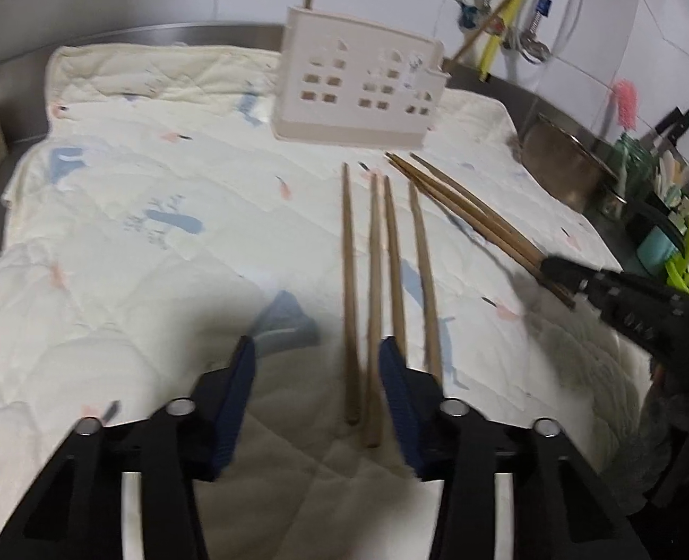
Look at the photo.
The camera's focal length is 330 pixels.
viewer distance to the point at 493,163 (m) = 0.43
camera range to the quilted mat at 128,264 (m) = 0.17
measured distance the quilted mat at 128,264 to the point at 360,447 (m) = 0.17
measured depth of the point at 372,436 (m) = 0.15
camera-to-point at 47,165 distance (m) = 0.19
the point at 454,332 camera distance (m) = 0.20
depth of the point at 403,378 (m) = 0.09
